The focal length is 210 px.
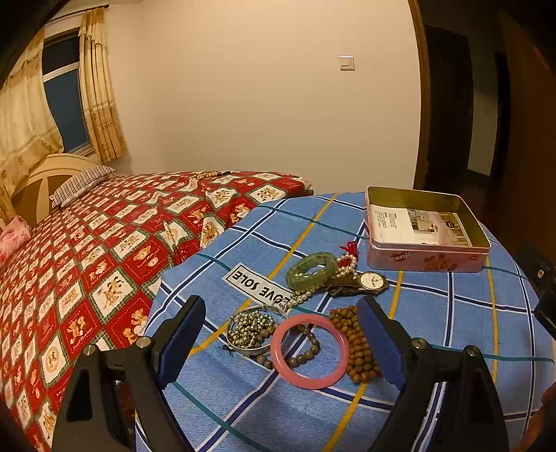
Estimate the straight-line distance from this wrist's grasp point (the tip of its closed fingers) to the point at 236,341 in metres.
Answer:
0.103

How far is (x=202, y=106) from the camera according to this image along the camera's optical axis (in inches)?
55.44

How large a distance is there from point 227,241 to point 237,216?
0.122 m

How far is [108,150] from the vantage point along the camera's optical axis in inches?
53.26

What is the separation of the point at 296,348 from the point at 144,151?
7.746ft

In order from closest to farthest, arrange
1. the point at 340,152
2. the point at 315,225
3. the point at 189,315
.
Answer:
the point at 189,315
the point at 315,225
the point at 340,152

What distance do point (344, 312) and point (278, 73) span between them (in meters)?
1.438

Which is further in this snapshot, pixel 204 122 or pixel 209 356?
pixel 204 122

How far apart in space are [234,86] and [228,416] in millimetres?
1684

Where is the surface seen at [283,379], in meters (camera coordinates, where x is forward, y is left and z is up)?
(0.167, -0.002, -0.128)

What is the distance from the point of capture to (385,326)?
0.081 m

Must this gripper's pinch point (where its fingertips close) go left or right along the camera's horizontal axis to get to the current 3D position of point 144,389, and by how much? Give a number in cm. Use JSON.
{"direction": "left", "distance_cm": 4.3}

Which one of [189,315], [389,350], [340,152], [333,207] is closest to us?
[389,350]

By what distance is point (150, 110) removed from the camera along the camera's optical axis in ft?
5.162

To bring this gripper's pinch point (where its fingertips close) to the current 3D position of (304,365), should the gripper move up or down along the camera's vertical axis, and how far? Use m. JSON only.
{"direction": "down", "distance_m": 0.084}

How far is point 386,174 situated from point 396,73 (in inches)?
26.12

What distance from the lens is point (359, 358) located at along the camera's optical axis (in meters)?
0.163

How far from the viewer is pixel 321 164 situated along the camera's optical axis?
4.489 ft

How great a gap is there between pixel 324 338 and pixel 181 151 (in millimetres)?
2106

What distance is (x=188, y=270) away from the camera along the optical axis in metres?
0.268

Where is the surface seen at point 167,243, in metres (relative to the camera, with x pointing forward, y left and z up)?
(0.359, 0.210, -0.007)

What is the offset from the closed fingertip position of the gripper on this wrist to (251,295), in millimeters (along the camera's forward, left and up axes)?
(123, 35, -33)

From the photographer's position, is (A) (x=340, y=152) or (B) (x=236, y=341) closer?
(B) (x=236, y=341)

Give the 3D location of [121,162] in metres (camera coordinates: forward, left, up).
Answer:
(1.621, 1.606, 0.782)

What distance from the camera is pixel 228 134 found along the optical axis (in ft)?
4.892

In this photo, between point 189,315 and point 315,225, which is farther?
point 315,225

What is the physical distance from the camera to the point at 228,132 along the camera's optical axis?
4.863 feet
